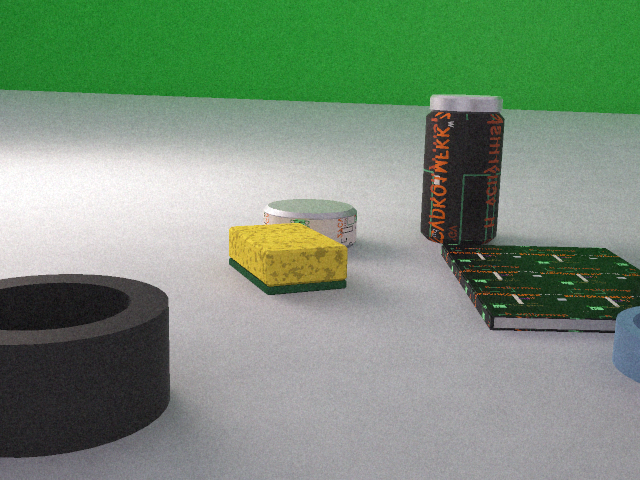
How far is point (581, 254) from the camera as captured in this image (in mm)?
678

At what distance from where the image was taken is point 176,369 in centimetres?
42.5

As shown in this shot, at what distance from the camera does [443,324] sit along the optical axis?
51.2 cm

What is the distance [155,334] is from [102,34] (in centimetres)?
408.3

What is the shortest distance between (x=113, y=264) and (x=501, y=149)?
36.0cm

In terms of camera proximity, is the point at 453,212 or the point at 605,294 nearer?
the point at 605,294

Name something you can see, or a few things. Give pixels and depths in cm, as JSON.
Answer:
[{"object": "book", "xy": [545, 286], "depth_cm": 57.3}]

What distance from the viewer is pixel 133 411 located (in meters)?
0.348

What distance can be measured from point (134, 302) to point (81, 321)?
0.051 meters

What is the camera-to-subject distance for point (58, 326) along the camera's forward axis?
0.411 meters

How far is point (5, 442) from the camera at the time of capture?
1.066 feet

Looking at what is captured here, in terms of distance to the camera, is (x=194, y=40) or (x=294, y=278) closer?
(x=294, y=278)

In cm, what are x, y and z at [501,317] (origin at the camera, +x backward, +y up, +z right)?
(-50.1, -4.8, 11.3)

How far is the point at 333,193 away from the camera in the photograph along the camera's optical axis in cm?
103.8

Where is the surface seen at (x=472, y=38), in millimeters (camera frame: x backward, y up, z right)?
(-3564, 890, 674)

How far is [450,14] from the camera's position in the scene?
3575 millimetres

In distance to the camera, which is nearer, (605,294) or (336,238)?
(605,294)

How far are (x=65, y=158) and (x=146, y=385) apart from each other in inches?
41.94
